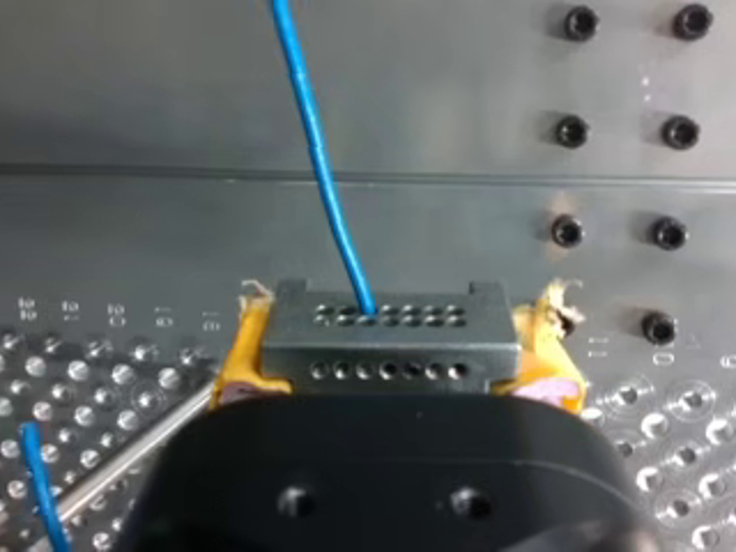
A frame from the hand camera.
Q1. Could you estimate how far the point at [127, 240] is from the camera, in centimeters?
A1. 26.1 centimeters.

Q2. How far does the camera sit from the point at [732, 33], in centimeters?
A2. 19.3 centimeters.

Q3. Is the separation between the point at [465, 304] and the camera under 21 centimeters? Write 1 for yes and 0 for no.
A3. 1

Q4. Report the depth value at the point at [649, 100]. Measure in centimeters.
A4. 20.3 centimeters.

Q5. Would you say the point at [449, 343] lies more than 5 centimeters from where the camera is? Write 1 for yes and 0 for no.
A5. 1

